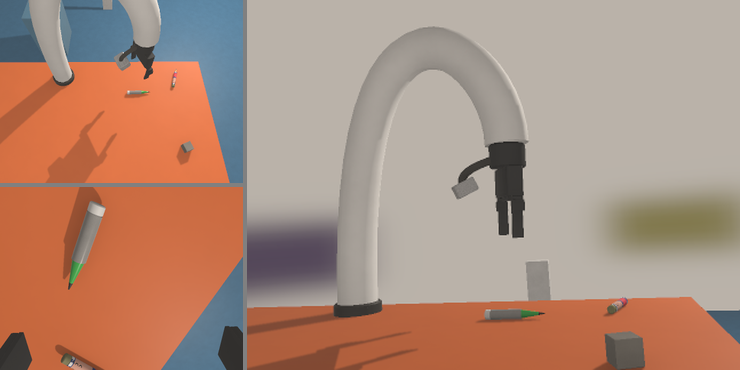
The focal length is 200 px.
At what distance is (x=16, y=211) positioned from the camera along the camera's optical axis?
0.19 meters

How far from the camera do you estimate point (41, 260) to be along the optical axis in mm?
209

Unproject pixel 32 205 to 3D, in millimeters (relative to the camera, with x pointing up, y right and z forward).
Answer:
(69, -85, 186)

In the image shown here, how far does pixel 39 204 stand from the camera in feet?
0.61

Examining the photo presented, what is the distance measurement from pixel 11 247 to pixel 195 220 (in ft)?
0.63

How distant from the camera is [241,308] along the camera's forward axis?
1334mm

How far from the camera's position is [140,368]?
0.931 ft

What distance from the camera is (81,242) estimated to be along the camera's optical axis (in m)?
0.19

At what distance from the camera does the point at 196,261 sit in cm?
21.8

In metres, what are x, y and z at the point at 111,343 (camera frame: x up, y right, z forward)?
(-0.087, -0.014, 0.262)

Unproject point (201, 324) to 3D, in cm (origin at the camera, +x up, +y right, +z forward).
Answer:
(-32.2, 55.9, 137.5)

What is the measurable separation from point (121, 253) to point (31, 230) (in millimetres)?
93

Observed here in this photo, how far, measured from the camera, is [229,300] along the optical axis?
130.0 cm

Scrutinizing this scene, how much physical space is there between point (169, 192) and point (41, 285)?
0.17 m

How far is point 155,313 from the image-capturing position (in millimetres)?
244

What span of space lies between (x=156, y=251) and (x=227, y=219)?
0.254 feet
